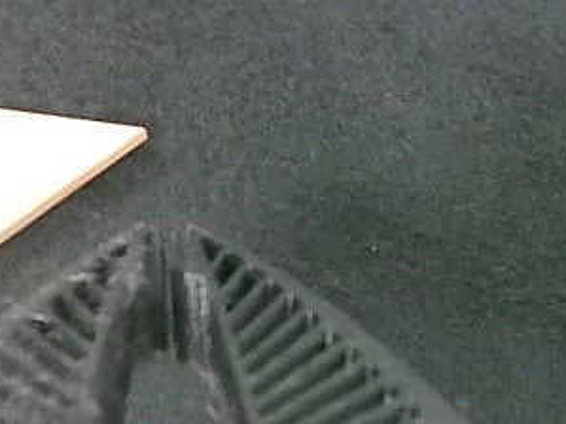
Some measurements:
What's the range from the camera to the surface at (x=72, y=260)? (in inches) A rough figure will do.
7
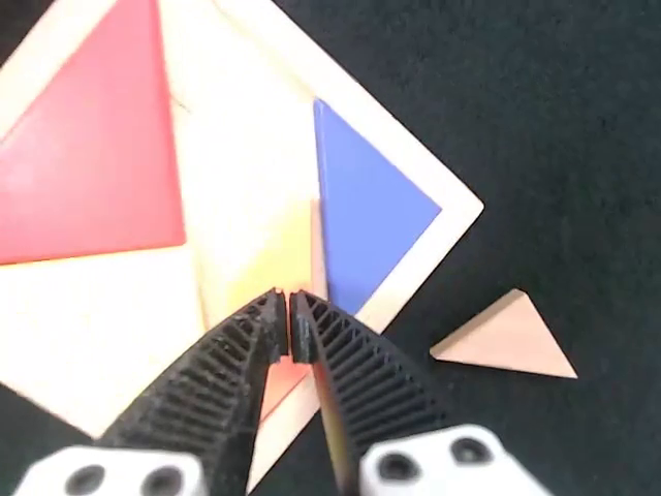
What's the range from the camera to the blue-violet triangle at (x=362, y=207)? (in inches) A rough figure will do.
6
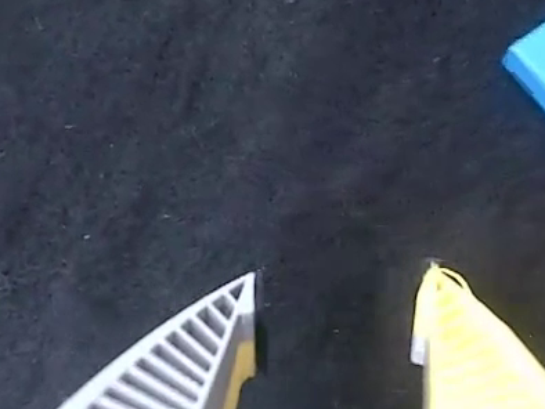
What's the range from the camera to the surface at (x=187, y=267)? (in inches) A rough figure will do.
6
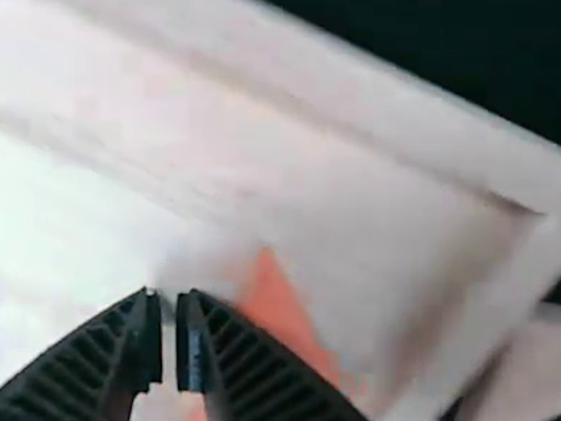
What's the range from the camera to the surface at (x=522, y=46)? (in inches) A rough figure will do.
4
